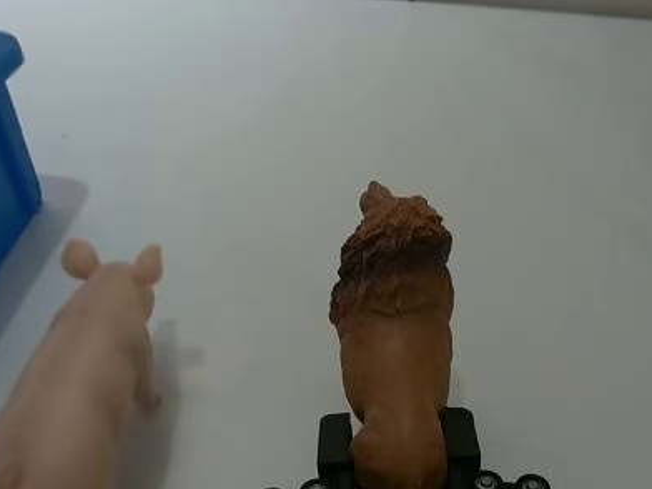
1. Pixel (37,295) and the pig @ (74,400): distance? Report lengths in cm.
11.3 cm.
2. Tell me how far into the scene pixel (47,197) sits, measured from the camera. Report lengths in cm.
30.9 cm.
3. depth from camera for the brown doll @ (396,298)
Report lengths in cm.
16.3 cm.
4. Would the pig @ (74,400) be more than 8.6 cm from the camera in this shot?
Yep.
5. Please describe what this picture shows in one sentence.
The picture shows a brown toy lion between the black jaws of a gripper, with a pink toy pig to its left and part of a blue object at the left edge, all against a plain pale surface.
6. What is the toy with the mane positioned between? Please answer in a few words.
The black gripper jaws.
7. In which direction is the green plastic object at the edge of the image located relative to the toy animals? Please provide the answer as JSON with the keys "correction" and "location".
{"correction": "The plastic object at the edge is blue, not green.", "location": "It is at the upper left, beyond the pink toy."}
